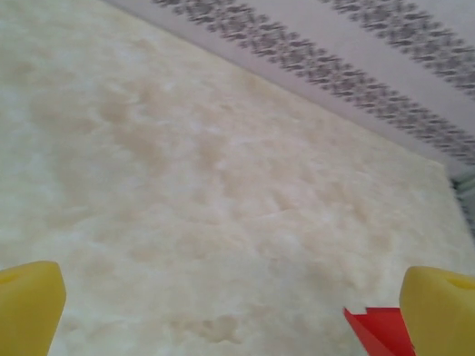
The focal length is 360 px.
Question: Please estimate how far the plane at column 381, row 336 lies ahead of the gripper tips along its pointing axis. Report lengths in cm. Round it. Leave out the unit.
Answer: 13

Question: Tell me if the plane at column 381, row 336 is further right than the fingers. Return a boolean.
Answer: True

